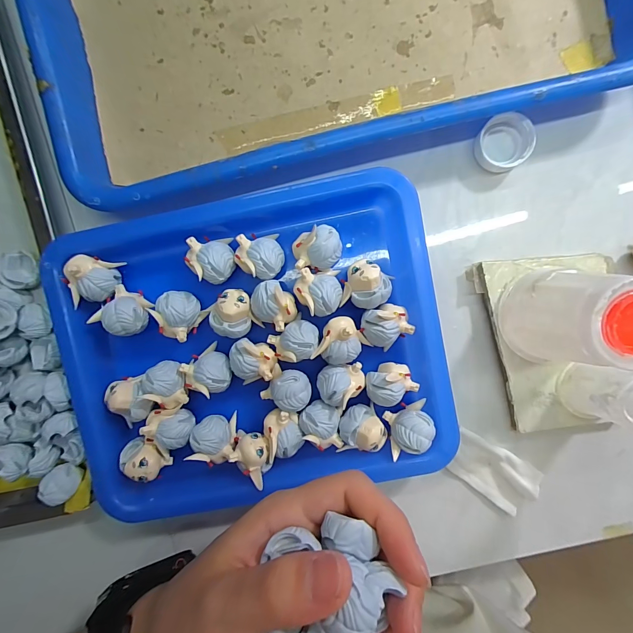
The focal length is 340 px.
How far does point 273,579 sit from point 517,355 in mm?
176

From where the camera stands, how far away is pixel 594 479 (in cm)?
21.6

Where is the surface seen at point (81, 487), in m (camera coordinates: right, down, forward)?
(-0.147, 0.106, 0.209)

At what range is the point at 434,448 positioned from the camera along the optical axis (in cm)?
19.4

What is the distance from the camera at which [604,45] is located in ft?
0.628

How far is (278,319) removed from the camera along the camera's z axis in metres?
0.195

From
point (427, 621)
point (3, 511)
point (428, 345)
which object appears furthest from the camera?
point (427, 621)

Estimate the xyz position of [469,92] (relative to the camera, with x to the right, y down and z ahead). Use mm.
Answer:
(91, -133, 200)

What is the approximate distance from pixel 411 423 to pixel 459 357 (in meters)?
0.056

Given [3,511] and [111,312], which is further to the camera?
[3,511]

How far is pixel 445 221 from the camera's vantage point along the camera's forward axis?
0.208 meters

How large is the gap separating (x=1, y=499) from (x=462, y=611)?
328 mm

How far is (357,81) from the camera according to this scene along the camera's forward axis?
0.202 metres

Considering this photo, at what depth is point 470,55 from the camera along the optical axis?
0.648 ft

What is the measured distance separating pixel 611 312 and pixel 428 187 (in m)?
0.116

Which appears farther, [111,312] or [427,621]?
[427,621]

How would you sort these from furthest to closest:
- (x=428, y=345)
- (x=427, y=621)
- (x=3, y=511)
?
1. (x=427, y=621)
2. (x=3, y=511)
3. (x=428, y=345)

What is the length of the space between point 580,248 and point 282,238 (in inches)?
7.24

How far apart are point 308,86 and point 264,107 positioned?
0.029 meters

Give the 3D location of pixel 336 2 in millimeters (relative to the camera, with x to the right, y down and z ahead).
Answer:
(12, -185, 198)

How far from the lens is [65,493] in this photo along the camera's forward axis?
0.204 m

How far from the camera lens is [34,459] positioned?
0.204 meters
